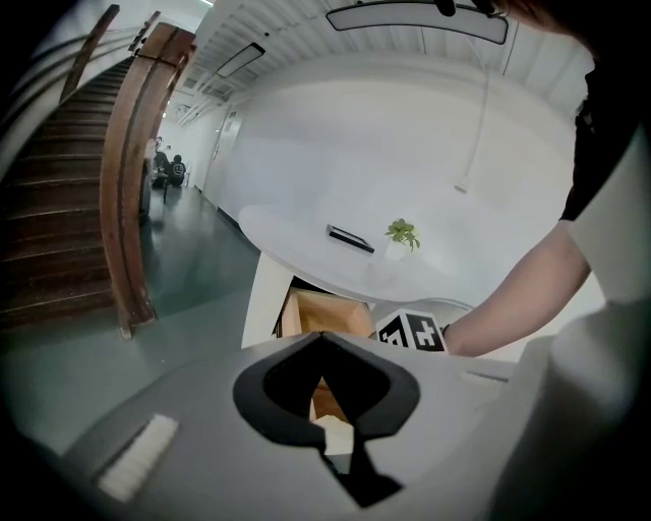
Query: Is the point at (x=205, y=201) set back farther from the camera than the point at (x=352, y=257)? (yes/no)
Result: yes
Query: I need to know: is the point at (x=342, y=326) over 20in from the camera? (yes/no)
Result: no
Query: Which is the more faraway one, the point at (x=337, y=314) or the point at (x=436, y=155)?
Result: the point at (x=436, y=155)
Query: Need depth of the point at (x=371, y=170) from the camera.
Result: 41.2in
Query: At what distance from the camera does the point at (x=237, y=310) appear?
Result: 37.1in
